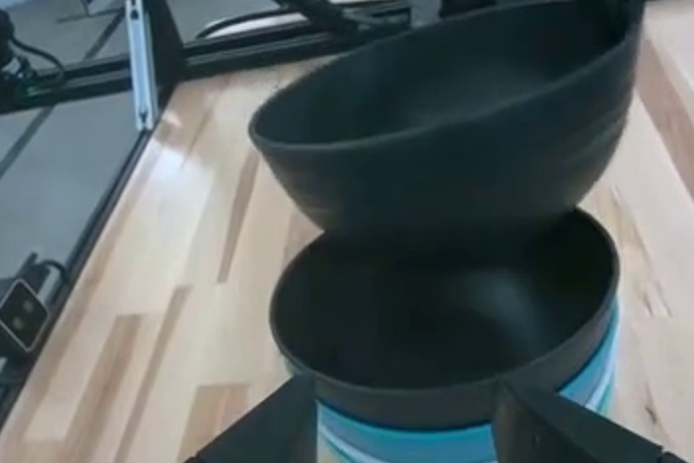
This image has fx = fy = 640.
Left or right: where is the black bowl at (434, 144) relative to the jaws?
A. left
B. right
B.

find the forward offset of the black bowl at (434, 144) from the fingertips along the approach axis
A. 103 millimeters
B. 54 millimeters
A.

